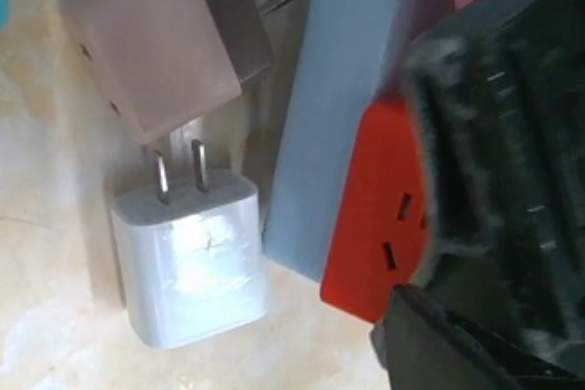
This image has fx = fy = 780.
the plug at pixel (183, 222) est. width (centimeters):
4.2
